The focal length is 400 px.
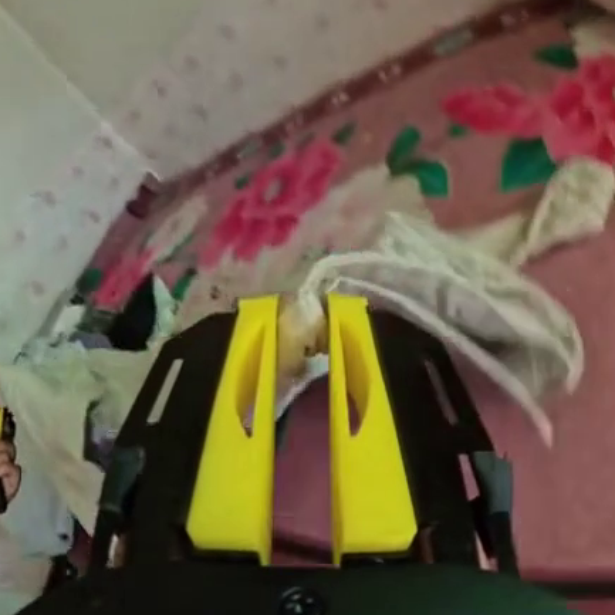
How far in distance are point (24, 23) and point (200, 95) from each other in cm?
129.4

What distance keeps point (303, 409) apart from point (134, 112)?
2.236 m

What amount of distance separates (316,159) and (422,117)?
0.403 meters

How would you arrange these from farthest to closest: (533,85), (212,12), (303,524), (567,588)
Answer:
1. (212,12)
2. (533,85)
3. (303,524)
4. (567,588)

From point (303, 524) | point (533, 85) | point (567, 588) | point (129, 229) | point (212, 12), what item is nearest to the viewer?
point (567, 588)

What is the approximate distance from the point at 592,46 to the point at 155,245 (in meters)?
1.912

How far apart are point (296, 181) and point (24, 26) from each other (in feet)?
7.023

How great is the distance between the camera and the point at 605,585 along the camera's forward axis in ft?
0.898

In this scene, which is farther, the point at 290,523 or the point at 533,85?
the point at 533,85

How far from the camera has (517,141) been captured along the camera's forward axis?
775mm

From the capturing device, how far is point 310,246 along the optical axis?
99.7 centimetres

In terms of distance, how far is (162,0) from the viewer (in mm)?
1558

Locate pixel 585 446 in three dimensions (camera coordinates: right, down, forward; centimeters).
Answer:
(31.6, 15.7, 37.3)

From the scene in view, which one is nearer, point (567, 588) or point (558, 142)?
point (567, 588)

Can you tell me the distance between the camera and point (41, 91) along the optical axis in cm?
184.6

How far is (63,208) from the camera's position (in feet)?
6.574

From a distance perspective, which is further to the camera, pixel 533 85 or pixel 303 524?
pixel 533 85

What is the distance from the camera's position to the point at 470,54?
45.80 inches

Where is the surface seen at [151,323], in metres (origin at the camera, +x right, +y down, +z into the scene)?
(-0.478, 0.048, 1.161)

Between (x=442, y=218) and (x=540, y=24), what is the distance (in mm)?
978

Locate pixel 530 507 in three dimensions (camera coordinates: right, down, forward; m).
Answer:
(0.249, 0.222, 0.372)

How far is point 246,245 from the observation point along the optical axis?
1229mm

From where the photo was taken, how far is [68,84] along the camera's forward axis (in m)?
1.965
